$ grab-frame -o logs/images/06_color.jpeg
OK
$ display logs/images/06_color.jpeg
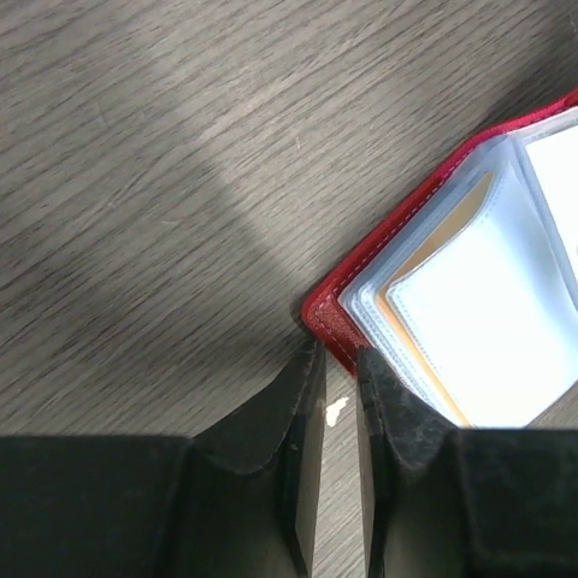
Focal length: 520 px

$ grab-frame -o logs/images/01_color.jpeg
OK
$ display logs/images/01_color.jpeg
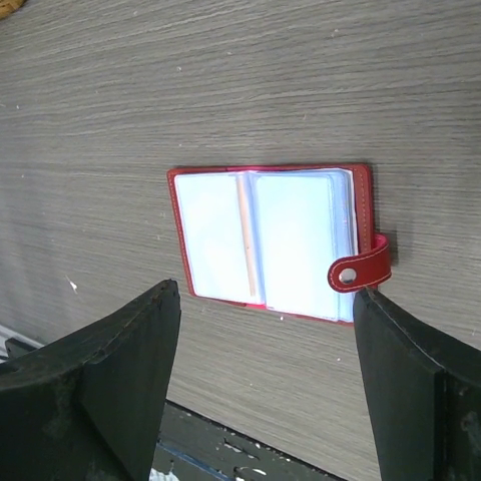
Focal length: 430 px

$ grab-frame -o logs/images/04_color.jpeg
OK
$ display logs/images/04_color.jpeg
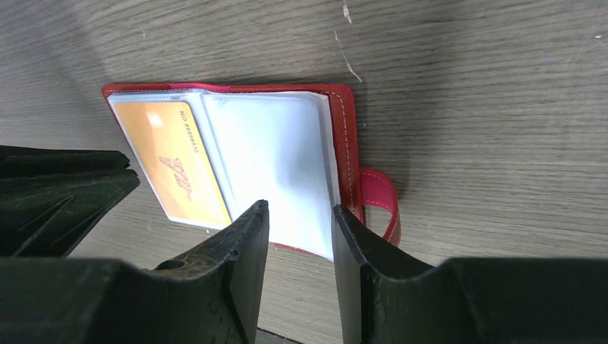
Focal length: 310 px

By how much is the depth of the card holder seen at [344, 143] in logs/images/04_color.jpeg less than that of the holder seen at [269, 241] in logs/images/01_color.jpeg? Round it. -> 16 cm
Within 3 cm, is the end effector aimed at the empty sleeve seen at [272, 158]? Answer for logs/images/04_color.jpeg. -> Yes
